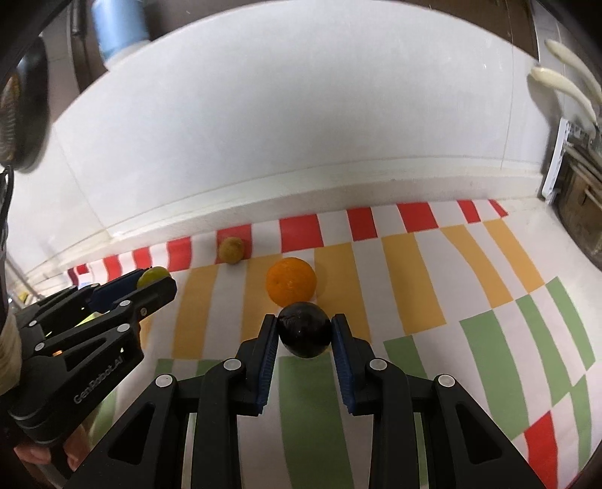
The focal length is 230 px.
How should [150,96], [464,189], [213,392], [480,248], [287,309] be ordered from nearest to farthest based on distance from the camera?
[213,392] < [287,309] < [150,96] < [480,248] < [464,189]

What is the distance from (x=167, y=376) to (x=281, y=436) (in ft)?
0.322

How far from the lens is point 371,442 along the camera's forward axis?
109mm

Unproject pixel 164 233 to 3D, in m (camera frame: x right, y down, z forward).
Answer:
(-0.175, -0.032, 0.252)

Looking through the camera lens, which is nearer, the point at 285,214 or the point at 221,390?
the point at 221,390

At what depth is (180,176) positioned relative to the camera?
8.66 inches

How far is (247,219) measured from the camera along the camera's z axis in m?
0.253

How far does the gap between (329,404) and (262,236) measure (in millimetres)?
181

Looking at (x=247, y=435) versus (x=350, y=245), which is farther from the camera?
(x=350, y=245)

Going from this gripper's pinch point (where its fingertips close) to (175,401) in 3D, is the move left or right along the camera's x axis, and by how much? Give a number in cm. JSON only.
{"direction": "left", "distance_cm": 4.5}

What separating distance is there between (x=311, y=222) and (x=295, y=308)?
0.147 meters

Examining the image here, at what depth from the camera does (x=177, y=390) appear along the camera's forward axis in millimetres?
64

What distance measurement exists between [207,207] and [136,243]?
0.124 meters

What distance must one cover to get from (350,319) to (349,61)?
9.07 inches

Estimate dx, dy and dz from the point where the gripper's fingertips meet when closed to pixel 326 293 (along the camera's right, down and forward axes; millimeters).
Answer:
(18, -6, 68)

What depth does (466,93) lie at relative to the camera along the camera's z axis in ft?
0.540

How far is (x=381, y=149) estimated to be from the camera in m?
0.223

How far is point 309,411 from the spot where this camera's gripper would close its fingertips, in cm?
6.6

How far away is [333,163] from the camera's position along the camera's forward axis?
0.232 m

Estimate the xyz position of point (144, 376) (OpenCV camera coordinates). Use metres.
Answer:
(-0.149, 0.109, 0.156)

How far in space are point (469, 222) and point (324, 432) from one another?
26.5 centimetres

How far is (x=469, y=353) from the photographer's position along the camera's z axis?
134mm

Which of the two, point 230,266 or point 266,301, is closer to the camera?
point 266,301

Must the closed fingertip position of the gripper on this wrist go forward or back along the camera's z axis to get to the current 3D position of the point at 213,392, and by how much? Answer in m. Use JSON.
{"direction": "back", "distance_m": 0.067}

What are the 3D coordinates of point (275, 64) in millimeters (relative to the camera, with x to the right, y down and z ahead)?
(-26, -173, 152)

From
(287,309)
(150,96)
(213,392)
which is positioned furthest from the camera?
(150,96)

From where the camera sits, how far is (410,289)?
0.186m
